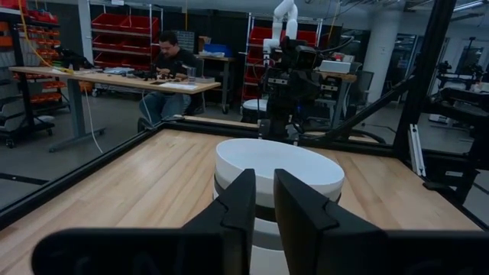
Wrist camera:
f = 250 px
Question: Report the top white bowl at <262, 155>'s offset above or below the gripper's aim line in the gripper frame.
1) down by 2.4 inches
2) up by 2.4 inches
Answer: 1

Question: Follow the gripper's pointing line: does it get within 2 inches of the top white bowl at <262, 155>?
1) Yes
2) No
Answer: 2

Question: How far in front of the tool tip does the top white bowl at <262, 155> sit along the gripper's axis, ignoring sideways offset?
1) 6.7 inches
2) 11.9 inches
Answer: 1

